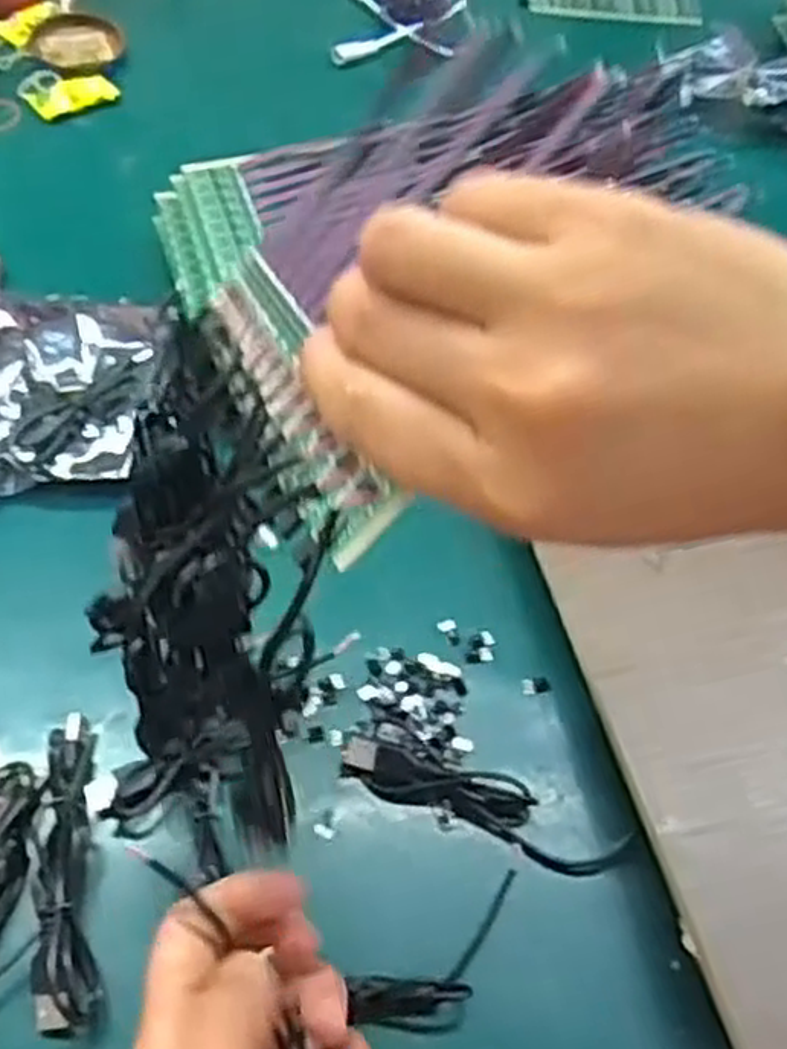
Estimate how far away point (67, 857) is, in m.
0.42
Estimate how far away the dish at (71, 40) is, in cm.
75.8
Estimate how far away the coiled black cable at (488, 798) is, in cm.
45.9
